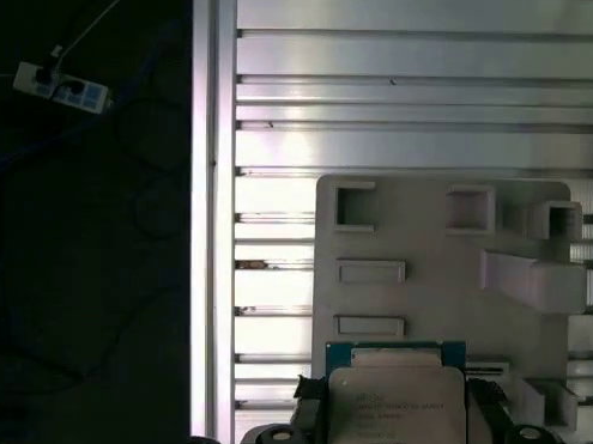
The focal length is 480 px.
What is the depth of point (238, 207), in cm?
40.4
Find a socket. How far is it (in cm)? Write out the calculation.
Pixel: (94, 99)
Edge pixels: (16, 75), (108, 102)
Size in the image = √((108 − 16)² + (102 − 75)²) = 96 px
Physical size ≈ 23.7 cm
Depth = focal length × physical size ÷ size in the image = 480 × 23.7 ÷ 96 = 118.5 cm
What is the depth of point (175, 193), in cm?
120.7
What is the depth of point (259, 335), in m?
0.404
